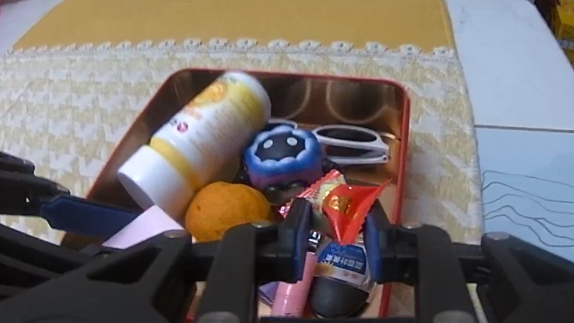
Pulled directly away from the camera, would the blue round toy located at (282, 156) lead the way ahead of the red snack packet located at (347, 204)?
yes
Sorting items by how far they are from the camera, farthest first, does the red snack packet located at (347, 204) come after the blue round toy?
yes
